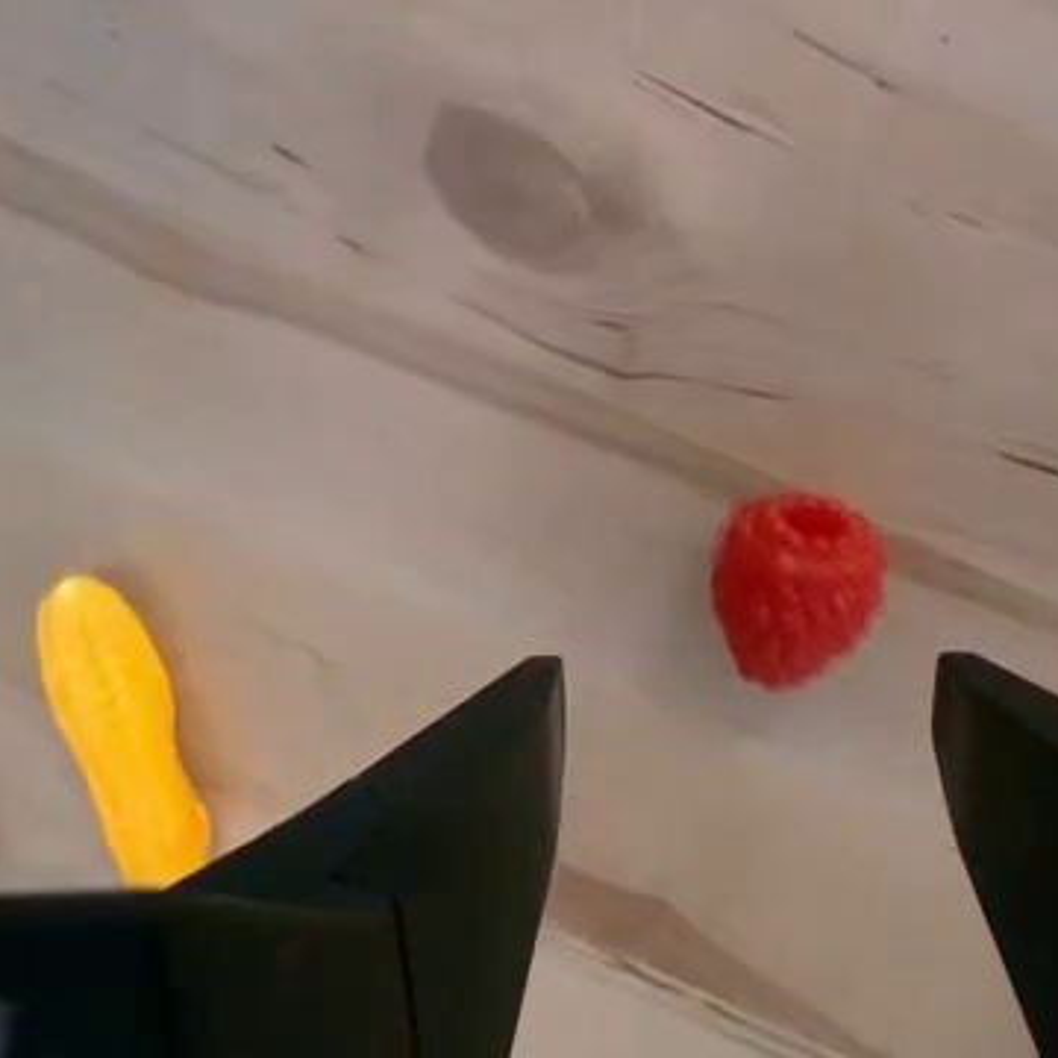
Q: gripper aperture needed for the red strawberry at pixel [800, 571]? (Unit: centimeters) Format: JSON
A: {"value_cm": 2.2}
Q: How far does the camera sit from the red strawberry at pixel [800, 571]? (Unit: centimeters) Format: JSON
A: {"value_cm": 12.4}
